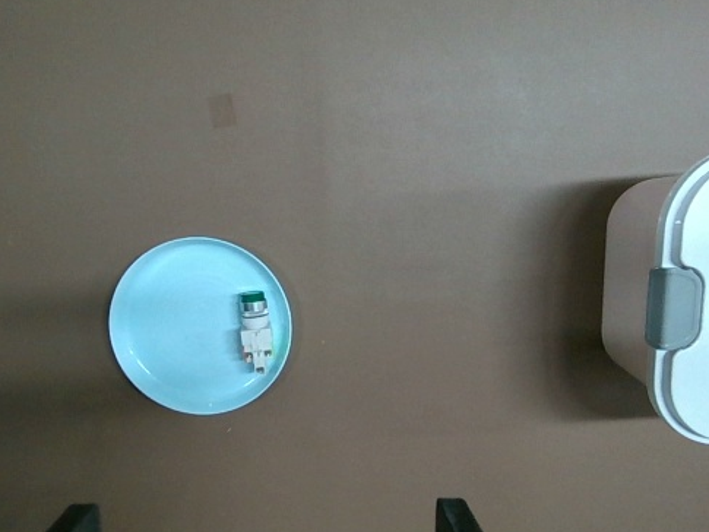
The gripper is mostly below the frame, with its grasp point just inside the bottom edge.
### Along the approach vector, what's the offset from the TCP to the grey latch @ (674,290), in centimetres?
Looks like 27.3 centimetres.

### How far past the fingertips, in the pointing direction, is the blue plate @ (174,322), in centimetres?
Roughly 42.0 centimetres ahead of the tips.

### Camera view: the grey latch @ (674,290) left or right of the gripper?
Right, no doubt.

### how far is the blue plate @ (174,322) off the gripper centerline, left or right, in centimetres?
From here, 12.7 centimetres to the left.

